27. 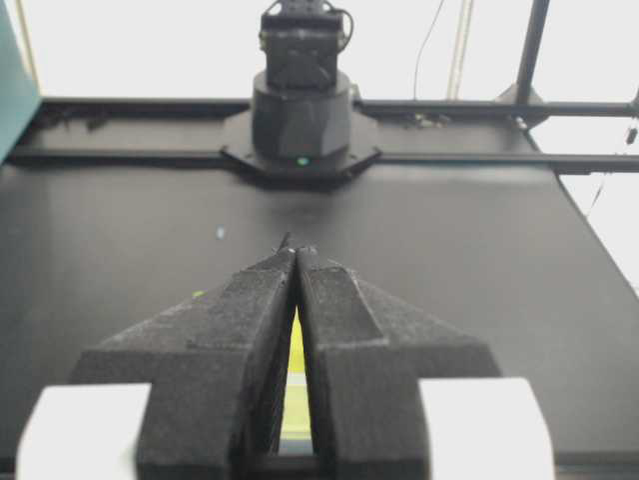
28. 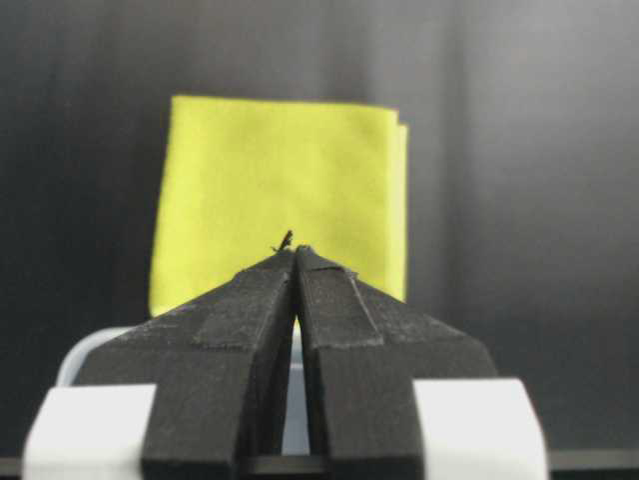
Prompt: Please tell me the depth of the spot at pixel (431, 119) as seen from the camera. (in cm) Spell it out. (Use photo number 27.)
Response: ninety-two centimetres

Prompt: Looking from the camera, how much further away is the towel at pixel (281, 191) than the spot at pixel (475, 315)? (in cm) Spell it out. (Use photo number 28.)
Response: twenty-seven centimetres

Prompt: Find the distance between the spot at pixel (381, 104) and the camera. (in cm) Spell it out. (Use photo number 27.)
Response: ninety-two centimetres

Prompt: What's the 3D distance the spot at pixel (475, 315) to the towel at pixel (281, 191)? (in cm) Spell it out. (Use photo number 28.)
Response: twenty-eight centimetres

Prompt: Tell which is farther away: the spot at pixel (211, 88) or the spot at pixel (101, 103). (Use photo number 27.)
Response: the spot at pixel (211, 88)

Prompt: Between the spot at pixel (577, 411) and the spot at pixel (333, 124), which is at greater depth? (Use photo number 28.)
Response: the spot at pixel (333, 124)

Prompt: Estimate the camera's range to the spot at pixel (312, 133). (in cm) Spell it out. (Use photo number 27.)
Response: seventy-one centimetres

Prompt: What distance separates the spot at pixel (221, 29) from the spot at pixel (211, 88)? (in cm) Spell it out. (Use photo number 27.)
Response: ten centimetres

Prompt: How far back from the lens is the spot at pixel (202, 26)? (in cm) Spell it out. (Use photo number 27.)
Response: one hundred one centimetres

